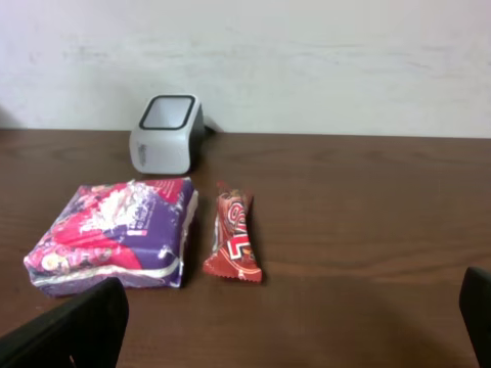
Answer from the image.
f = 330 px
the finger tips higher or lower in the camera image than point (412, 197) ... lower
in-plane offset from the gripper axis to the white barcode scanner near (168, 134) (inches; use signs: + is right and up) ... [-6.6, -2.3]
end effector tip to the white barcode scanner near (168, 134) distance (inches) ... 16.2
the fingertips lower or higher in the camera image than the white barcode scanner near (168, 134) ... lower
